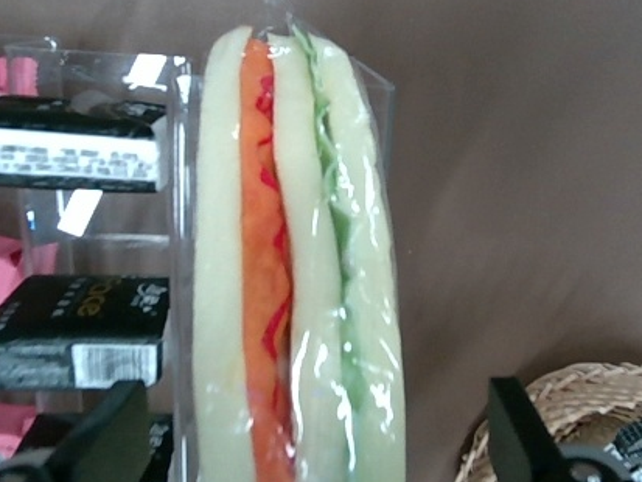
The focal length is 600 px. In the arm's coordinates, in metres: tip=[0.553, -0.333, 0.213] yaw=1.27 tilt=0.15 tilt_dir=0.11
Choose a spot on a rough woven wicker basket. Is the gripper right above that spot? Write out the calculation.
Rough woven wicker basket: at (583, 400)
Where the gripper would land: (323, 385)
Error right in the image: about 0.153 m
Error up in the image: about -0.139 m
Image right, in the arm's axes = (cos(yaw), sin(yaw)) = (cos(1.27), sin(1.27)) = (0.296, 0.955)
Image up, in the arm's axes = (-sin(yaw), cos(yaw)) = (-0.955, 0.296)
Move = error right * image right + error up * image up = 0.153 * (0.296, 0.955) + (-0.139) * (-0.955, 0.296) = (0.178, 0.105) m
Target = tip + move = (0.553, -0.333) + (0.178, 0.105) = (0.731, -0.228) m
Length of the move = sqrt(0.178^2 + 0.105^2) = 0.207 m
Lined up (within 0.02 m)? 0.207 >= 0.02, so no
